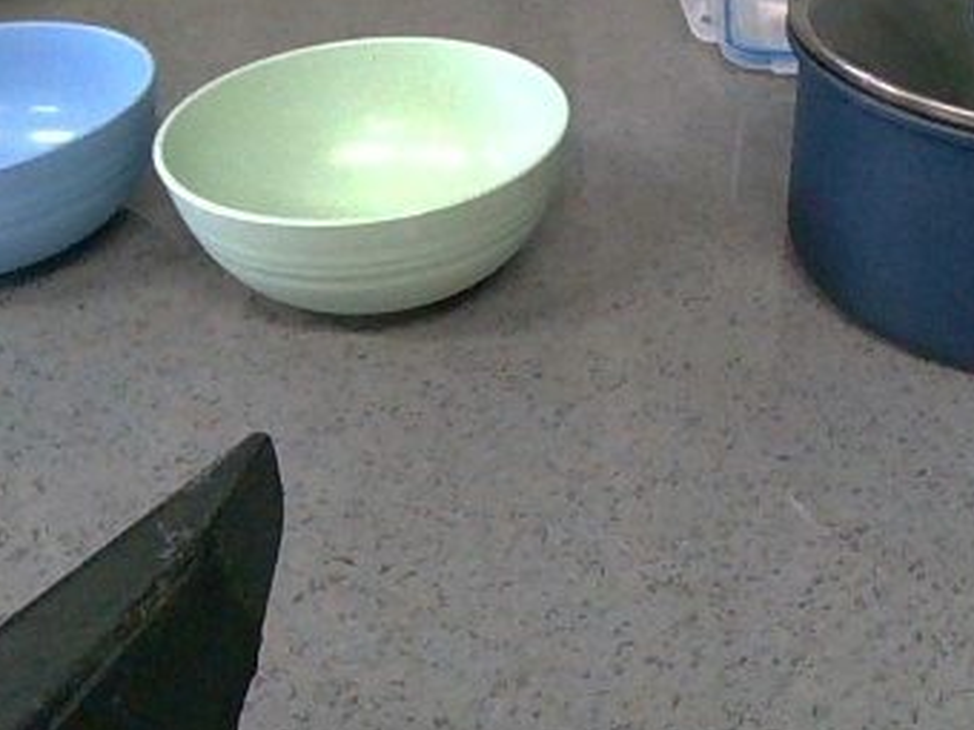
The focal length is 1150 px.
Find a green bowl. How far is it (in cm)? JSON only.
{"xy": [356, 176], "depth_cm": 43.4}
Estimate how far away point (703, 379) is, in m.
0.35
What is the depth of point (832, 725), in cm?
24.9
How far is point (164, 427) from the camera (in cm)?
33.4
